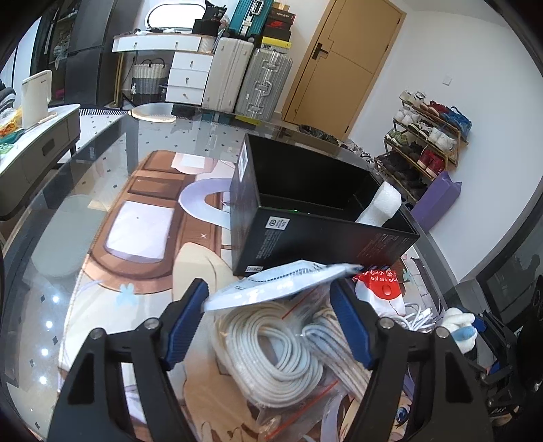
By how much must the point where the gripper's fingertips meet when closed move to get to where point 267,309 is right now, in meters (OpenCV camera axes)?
(-0.002, 0.021, 0.002)

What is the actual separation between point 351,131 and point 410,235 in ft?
9.018

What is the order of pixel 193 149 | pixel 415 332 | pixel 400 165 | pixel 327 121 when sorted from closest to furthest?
pixel 415 332
pixel 193 149
pixel 400 165
pixel 327 121

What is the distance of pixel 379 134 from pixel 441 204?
1223mm

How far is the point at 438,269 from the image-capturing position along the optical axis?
30.6cm

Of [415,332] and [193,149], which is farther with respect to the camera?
[193,149]

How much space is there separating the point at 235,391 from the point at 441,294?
344mm

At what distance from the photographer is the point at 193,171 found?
0.248 meters

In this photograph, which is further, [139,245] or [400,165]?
[400,165]

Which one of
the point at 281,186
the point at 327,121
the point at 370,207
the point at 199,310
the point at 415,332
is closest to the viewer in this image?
the point at 415,332

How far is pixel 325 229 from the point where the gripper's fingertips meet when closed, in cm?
5.1

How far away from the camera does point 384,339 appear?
6.2 centimetres

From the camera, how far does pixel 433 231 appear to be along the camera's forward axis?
51.01 inches

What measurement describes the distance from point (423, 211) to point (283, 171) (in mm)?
1445

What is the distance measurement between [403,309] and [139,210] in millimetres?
278

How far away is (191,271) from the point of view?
15.5cm

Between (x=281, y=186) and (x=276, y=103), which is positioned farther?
(x=276, y=103)

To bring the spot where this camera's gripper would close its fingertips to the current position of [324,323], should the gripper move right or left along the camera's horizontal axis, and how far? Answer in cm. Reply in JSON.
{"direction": "right", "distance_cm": 3.6}

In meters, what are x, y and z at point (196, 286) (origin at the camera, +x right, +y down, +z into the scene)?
(-0.037, 0.030, 0.097)

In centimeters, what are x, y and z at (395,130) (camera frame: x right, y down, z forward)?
(115.9, -88.8, 153.0)

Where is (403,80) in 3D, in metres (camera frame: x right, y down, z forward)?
(1.445, -1.581, 1.500)

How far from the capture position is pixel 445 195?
40.95 inches

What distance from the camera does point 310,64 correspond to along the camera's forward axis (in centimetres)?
175.3

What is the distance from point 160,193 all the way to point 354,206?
246mm

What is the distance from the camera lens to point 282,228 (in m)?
0.133

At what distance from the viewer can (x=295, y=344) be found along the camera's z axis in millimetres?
123

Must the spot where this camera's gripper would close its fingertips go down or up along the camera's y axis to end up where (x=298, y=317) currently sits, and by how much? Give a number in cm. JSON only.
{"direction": "down", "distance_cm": 2.8}
